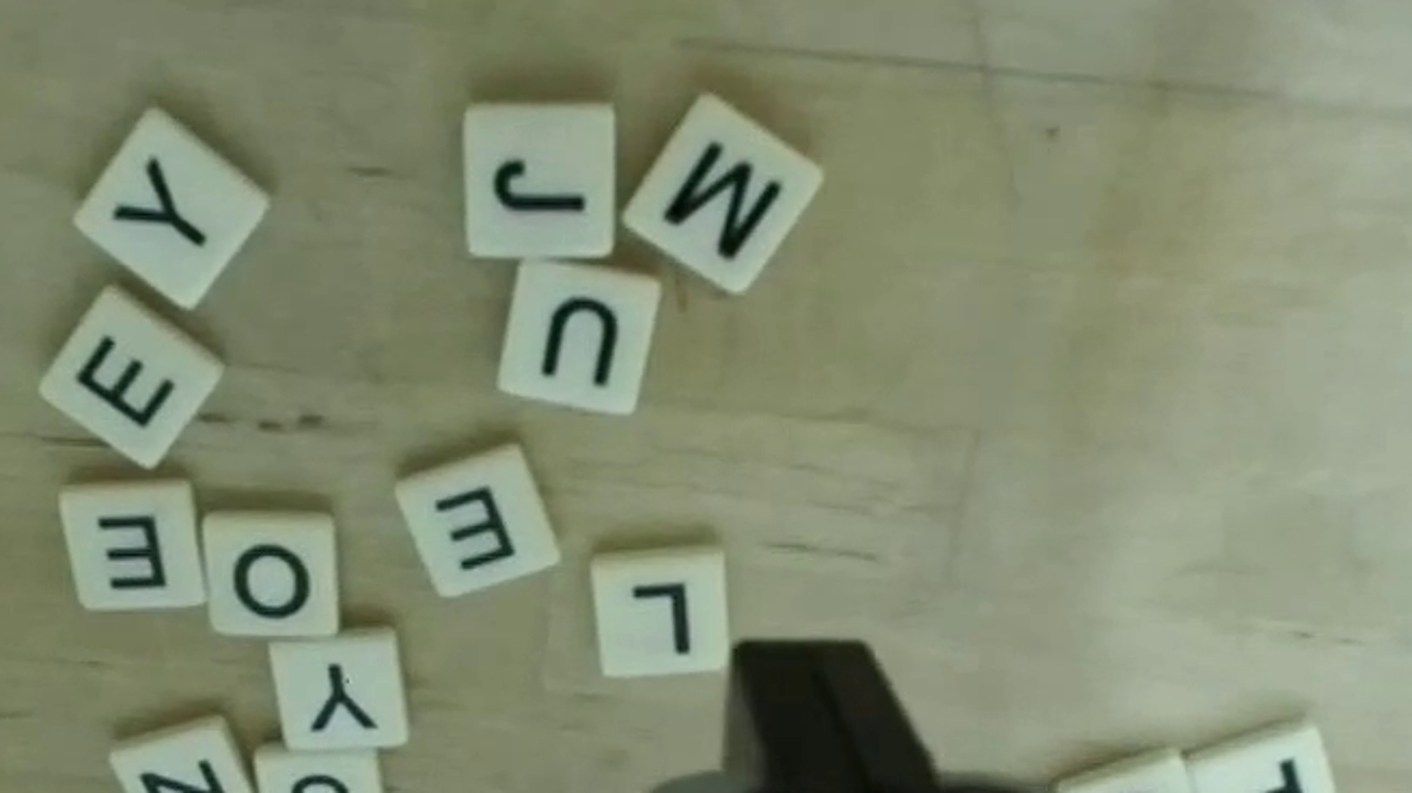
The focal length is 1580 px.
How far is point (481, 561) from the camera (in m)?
0.221
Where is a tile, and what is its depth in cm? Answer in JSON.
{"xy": [175, 205], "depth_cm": 20.1}
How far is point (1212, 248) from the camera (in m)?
0.200
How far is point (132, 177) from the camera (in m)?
0.199
